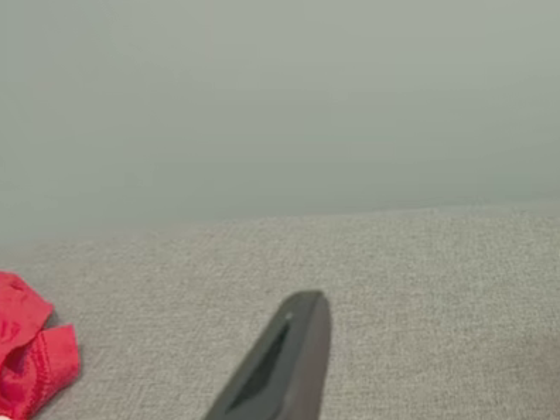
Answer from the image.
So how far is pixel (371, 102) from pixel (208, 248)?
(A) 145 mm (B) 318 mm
B
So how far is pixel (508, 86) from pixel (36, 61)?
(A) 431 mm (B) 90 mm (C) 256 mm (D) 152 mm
A
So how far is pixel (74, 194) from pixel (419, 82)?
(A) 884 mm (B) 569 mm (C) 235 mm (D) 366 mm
D
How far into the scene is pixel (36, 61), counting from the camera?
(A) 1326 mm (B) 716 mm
B
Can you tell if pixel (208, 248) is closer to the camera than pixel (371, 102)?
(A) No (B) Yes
B
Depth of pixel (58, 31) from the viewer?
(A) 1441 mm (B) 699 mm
B
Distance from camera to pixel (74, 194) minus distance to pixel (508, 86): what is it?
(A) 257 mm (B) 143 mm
B
